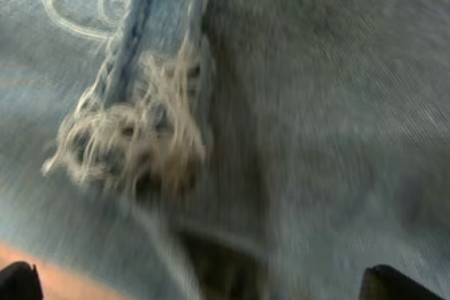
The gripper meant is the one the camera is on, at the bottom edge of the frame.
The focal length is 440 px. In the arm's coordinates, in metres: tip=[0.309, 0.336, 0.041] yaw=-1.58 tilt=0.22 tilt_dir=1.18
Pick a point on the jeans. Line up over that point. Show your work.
Jeans: at (400, 16)
Where the gripper would land: (224, 201)
Error right in the picture ≈ 0.044 m
Error up in the picture ≈ 0.053 m
Picture right, in the arm's axes = (cos(yaw), sin(yaw)) = (cos(-1.58), sin(-1.58)) = (-0.009, -1.000)
Picture up, in the arm's axes = (-sin(yaw), cos(yaw)) = (1.000, -0.009)
Move = error right × picture right + error up × picture up = 0.044 × (-0.009, -1.000) + 0.053 × (1.000, -0.009) = (0.053, -0.044) m
Goal = tip + move = (0.309, 0.336) + (0.053, -0.044) = (0.362, 0.292) m
Length of the move = √(0.053² + (-0.044)²) = 0.069 m
Lined up before moving (within 0.02 m)? 0.069 ≥ 0.02, so no
